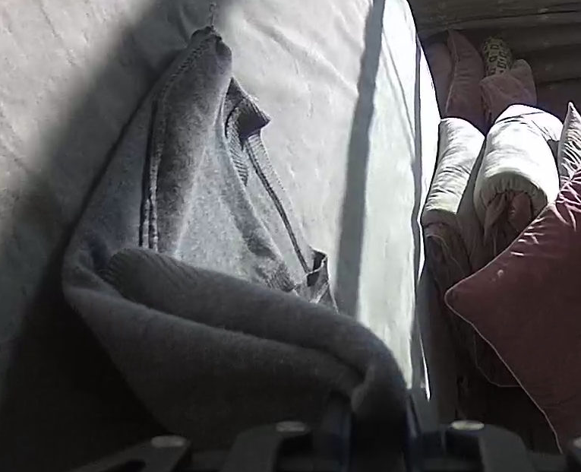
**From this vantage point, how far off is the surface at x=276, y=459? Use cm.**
about 9.1 centimetres

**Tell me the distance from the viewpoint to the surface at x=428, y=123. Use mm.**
about 1325 millimetres

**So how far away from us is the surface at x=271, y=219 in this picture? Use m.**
about 0.426 metres

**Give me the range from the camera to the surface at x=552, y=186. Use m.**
about 1.028 metres

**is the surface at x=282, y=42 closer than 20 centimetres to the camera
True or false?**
false

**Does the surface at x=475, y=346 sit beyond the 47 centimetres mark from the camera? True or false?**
true

